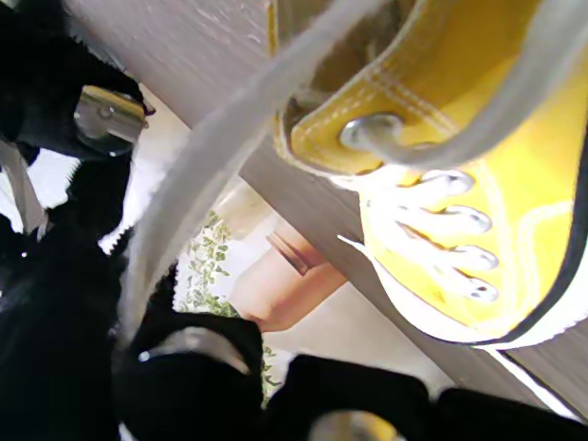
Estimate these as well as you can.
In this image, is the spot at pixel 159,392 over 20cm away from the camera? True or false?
False
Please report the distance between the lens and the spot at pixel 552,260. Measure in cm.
13.2cm, roughly.
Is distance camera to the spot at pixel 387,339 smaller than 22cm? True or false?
False
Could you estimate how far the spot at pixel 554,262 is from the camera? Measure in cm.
The spot at pixel 554,262 sits about 13.3cm away.
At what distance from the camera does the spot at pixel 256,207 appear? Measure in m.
Around 0.575m.
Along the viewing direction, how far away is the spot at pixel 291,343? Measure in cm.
The depth is 50.1cm.
